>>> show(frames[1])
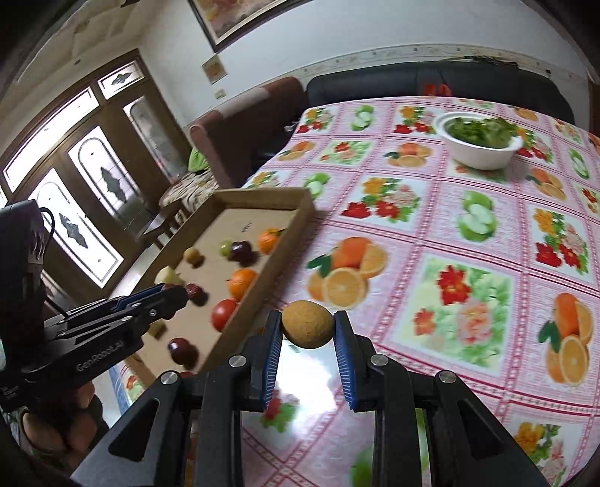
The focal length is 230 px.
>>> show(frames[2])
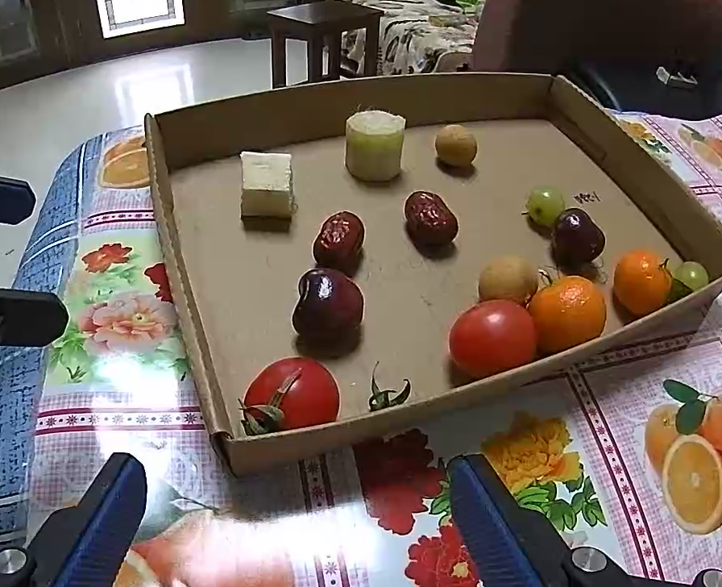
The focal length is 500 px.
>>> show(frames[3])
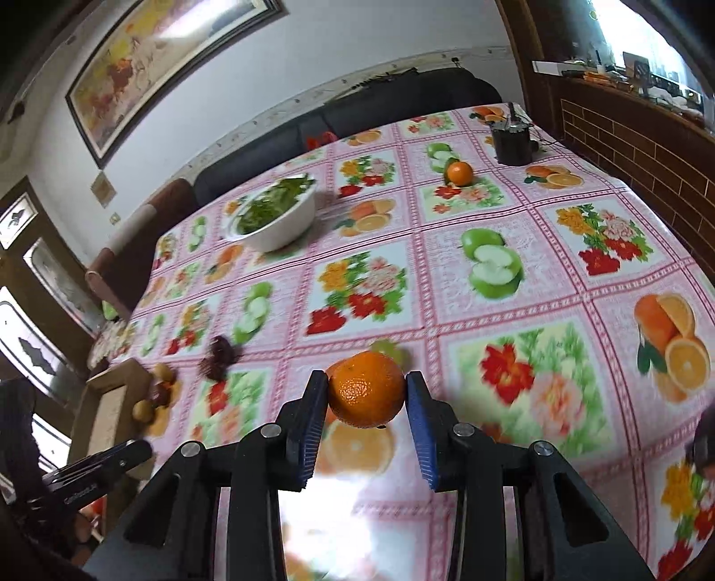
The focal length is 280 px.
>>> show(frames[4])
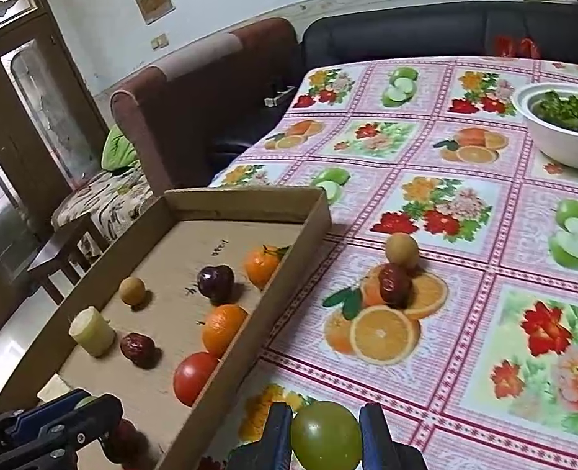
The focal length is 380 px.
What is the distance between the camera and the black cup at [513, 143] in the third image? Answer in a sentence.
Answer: Relative to the camera, the black cup at [513, 143] in the third image sits at a depth of 28.0 centimeters.
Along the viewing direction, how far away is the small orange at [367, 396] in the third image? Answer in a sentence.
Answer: The depth of the small orange at [367, 396] in the third image is 10.6 centimeters.
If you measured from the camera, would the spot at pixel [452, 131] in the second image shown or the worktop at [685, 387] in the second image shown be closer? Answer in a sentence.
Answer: When the spot at pixel [452, 131] in the second image shown and the worktop at [685, 387] in the second image shown are compared by distance to the camera, the closer is the worktop at [685, 387] in the second image shown.
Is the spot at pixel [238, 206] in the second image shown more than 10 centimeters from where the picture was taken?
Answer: Yes.
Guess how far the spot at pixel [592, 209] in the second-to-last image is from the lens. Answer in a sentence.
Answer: The camera sees the spot at pixel [592, 209] in the second-to-last image at a depth of 19.5 centimeters.
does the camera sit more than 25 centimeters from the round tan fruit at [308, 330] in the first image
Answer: No.
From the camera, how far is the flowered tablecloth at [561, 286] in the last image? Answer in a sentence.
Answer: From the lens, the flowered tablecloth at [561, 286] in the last image is about 20.7 centimeters away.
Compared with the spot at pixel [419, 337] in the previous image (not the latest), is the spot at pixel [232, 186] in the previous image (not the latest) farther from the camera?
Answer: Yes.
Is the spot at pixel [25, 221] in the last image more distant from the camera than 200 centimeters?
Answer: Yes.
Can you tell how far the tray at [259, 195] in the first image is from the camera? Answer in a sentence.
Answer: Looking through the camera, the tray at [259, 195] in the first image is about 33.9 centimeters away.
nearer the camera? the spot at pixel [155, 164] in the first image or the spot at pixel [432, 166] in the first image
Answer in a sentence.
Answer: Depth-wise, of the spot at pixel [155, 164] in the first image and the spot at pixel [432, 166] in the first image, the nearer is the spot at pixel [432, 166] in the first image.
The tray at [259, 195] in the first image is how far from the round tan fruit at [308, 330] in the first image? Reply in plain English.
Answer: Straight-line distance, the round tan fruit at [308, 330] in the first image to the tray at [259, 195] in the first image: 27.6 centimeters.
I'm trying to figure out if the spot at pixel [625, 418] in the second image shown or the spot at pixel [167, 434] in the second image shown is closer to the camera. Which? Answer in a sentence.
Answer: In the comparison between the spot at pixel [625, 418] in the second image shown and the spot at pixel [167, 434] in the second image shown, the closer to the camera is the spot at pixel [167, 434] in the second image shown.
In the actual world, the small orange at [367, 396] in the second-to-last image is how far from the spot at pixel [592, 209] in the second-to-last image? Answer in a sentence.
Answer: The spot at pixel [592, 209] in the second-to-last image lies at a distance from the small orange at [367, 396] in the second-to-last image of about 28.2 centimeters.
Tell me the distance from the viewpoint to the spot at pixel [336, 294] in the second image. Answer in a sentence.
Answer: The spot at pixel [336, 294] in the second image appears at a camera distance of 19.1 centimeters.
